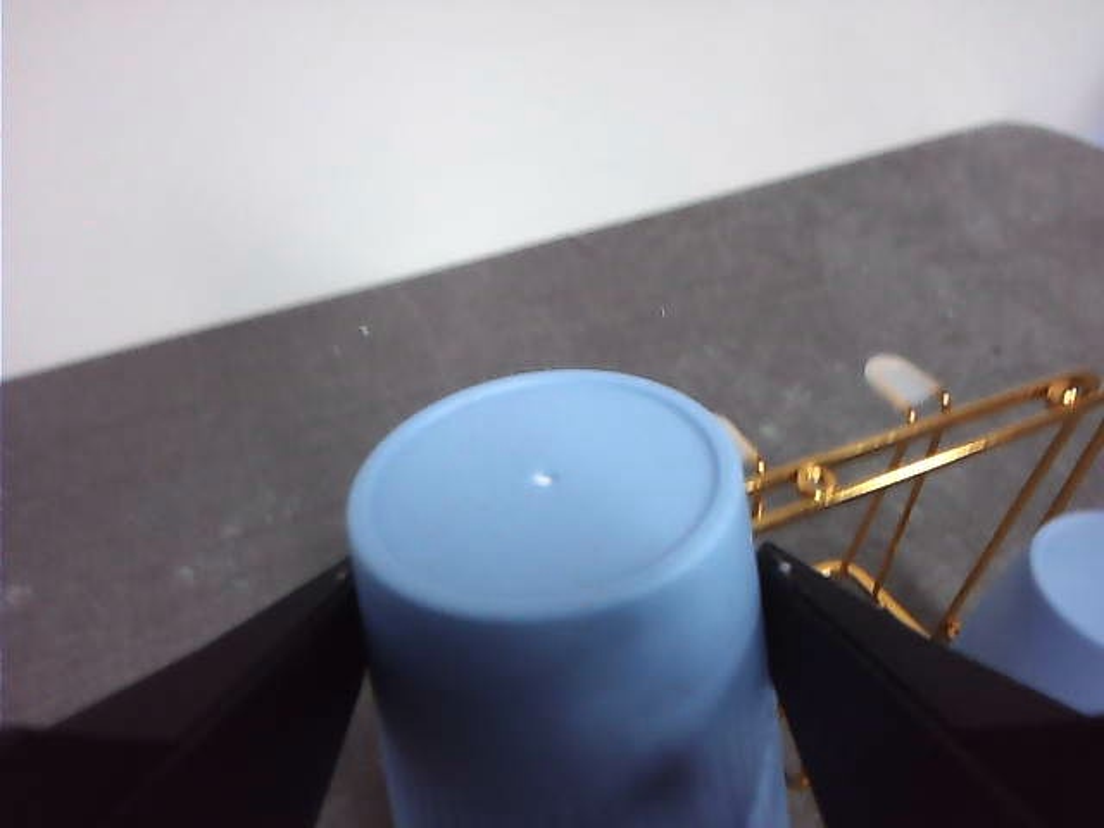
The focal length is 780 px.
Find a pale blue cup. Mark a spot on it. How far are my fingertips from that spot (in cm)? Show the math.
Where the fingertips would meet: pixel (564, 573), depth ≈ 13.3 cm
Pale blue cup: pixel (549, 526), depth ≈ 9.8 cm
Forward = object depth − fingertip depth = 9.8 − 13.3 = -3.5 cm
Right of the fingertips ≈ -0.2 cm
Down from the fingertips ≈ -1.3 cm
Distance = √(forward² + right² + down²) = √((-3.5)² + (-0.2)² + (-1.3)²) = 3.7 cm
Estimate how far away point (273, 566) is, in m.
0.41
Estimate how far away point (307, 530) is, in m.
0.43
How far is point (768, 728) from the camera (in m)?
0.11
